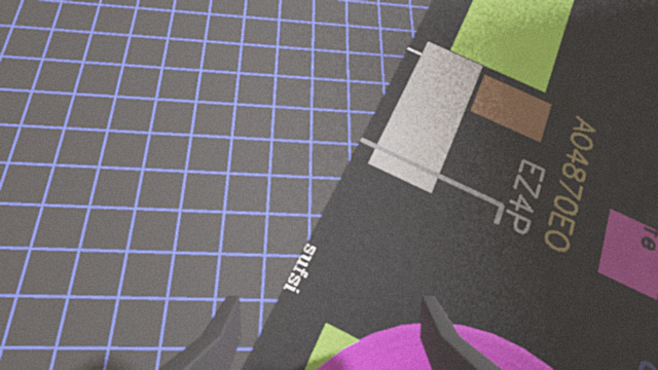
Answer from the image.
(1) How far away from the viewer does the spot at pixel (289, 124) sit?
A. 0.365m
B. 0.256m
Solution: B. 0.256m
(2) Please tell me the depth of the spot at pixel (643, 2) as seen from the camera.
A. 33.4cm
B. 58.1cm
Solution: A. 33.4cm
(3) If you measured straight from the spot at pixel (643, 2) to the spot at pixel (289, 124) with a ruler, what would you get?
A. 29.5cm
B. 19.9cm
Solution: A. 29.5cm
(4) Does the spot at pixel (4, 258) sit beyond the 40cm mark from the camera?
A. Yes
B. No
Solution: B. No
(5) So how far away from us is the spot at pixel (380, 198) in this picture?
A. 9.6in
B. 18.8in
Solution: A. 9.6in
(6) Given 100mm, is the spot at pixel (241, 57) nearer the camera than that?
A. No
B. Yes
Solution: A. No
